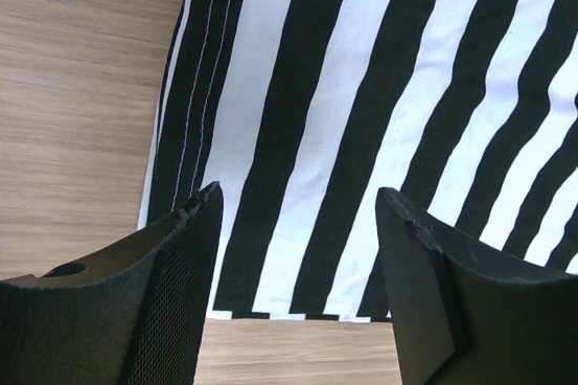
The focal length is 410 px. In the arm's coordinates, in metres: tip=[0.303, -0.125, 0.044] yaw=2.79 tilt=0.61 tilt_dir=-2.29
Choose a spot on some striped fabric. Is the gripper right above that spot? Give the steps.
Striped fabric: at (437, 45)
Going straight down, the gripper lands at: (284, 163)
Offset right in the image ≈ 0.067 m
Offset up in the image ≈ 0.050 m
Image right, in the arm's axes = (cos(yaw), sin(yaw)) = (cos(2.79), sin(2.79)) = (-0.939, 0.344)
Image up, in the arm's axes = (-sin(yaw), cos(yaw)) = (-0.344, -0.939)
Move = offset right * image right + offset up * image up = 0.067 * (-0.939, 0.344) + 0.050 * (-0.344, -0.939) = (-0.080, -0.024) m
Target = tip + move = (0.303, -0.125) + (-0.080, -0.024) = (0.223, -0.149) m
Length of the move = sqrt((-0.080)^2 + (-0.024)^2) = 0.084 m
Lined up (within 0.02 m)? 0.084 >= 0.02, so no
